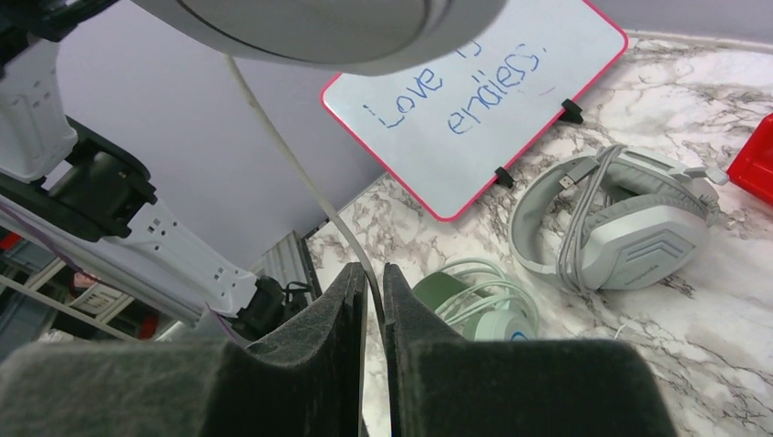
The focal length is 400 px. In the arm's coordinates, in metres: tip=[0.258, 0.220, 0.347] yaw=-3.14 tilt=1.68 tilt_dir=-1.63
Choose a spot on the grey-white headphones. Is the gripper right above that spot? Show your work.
Grey-white headphones: at (629, 243)
Going straight down, the gripper lands: below the image
Error right in the image ~ 0.120 m
Error up in the image ~ 0.156 m
Image right, in the arm's axes = (cos(yaw), sin(yaw)) = (cos(-3.14), sin(-3.14)) = (-1.000, -0.002)
Image up, in the arm's axes = (-sin(yaw), cos(yaw)) = (0.002, -1.000)
Move = error right * image right + error up * image up = 0.120 * (-1.000, -0.002) + 0.156 * (0.002, -1.000) = (-0.120, -0.156) m
Goal = tip + move = (0.258, 0.220) + (-0.120, -0.156) = (0.138, 0.064) m
Distance to move = sqrt((-0.120)**2 + (-0.156)**2) = 0.197 m
Lined up (within 0.02 m)? 0.197 >= 0.02, so no
